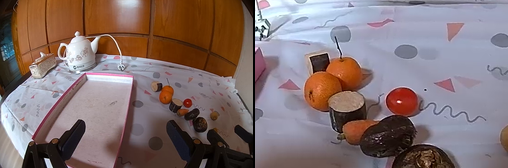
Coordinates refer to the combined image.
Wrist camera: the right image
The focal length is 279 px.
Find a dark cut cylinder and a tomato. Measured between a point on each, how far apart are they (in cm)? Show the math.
Dark cut cylinder: pixel (347, 109), depth ≈ 24.1 cm
Tomato: pixel (402, 100), depth ≈ 26.4 cm
Gap in the image plane ≈ 4.8 cm
Depth gap = 26.4 − 24.1 = 2.3 cm
Distance = √(gap in the image plane² + depth gap²) = √(4.8² + 2.3²) = 5.3 cm
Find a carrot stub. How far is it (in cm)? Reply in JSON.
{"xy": [359, 131], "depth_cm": 23.0}
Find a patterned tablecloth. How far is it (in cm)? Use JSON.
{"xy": [506, 65], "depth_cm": 34.9}
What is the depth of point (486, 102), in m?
0.290
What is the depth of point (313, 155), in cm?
22.7
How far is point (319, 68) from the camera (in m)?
0.304
